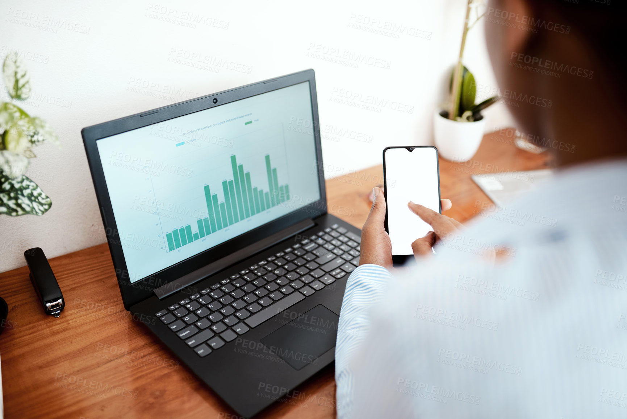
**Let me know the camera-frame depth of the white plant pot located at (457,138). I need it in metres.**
Approximately 1.073 m.

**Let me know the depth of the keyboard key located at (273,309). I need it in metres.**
Approximately 0.718 m.

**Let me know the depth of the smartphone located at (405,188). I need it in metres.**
Approximately 0.820 m.

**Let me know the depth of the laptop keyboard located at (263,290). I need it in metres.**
Approximately 0.747 m.

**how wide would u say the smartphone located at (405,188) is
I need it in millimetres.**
Maybe 80 mm.

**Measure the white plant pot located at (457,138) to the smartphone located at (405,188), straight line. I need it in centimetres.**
It comes to 30.6 cm.

